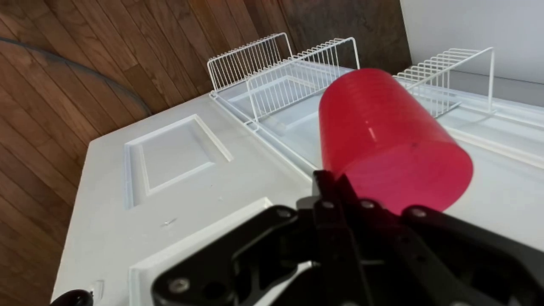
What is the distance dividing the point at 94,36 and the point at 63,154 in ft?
1.290

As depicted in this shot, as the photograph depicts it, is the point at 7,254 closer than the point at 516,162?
No

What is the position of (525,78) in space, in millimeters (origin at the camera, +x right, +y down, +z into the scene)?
(794, -243, 988)

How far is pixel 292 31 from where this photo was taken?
1.173m

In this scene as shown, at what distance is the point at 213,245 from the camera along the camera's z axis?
10.2 centimetres

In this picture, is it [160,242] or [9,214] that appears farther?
[9,214]

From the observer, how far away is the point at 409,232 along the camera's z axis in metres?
0.101

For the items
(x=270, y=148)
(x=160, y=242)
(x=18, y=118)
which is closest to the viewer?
(x=160, y=242)

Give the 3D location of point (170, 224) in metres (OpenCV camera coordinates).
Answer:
(-0.171, 0.114, 0.515)

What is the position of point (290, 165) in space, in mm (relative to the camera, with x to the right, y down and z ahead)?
(29, 20, 560)

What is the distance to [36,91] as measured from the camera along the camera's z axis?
0.925 meters

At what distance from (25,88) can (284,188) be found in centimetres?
88.2

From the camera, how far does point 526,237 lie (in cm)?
32.4

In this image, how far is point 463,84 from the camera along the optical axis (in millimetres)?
1125

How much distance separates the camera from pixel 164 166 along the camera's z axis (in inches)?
28.00

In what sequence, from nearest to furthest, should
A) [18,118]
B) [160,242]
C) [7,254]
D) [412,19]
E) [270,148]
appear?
[160,242], [270,148], [18,118], [7,254], [412,19]

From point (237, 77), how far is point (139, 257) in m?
0.795

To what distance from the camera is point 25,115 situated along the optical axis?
935mm

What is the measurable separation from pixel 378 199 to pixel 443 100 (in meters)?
0.499

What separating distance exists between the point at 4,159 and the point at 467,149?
47.92 inches

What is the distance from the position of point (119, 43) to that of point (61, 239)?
28.63 inches

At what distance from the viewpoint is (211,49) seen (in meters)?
1.083

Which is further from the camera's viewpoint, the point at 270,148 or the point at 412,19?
the point at 412,19
